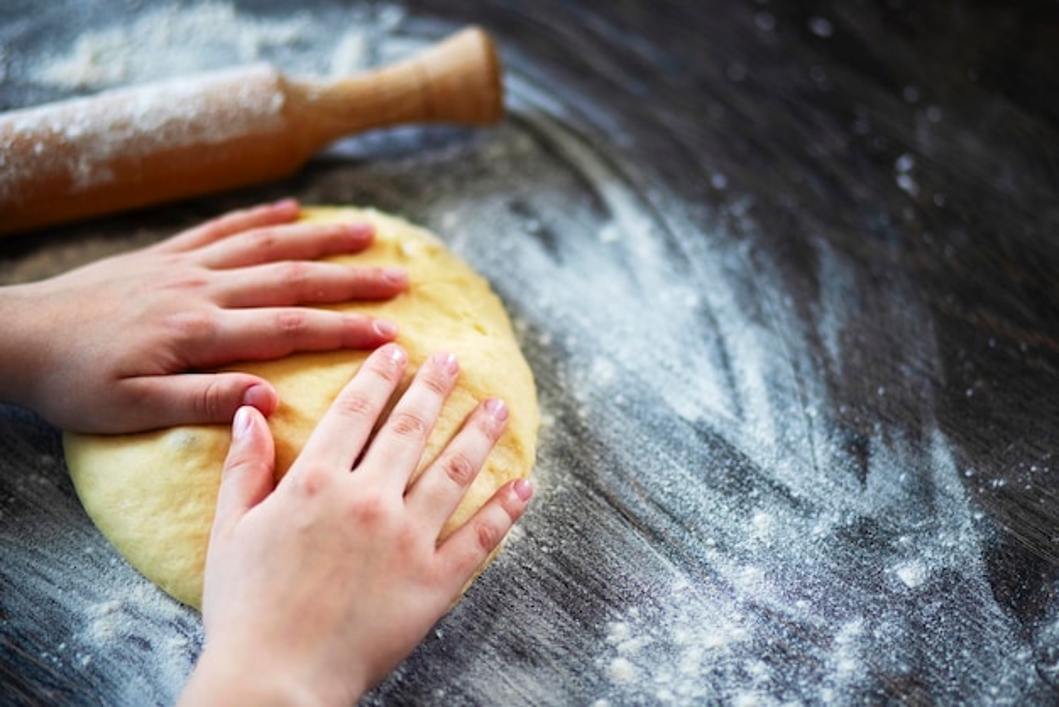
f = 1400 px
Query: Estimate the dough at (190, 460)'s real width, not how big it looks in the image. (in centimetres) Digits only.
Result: 20.5
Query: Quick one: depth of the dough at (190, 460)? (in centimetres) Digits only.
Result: 60.6
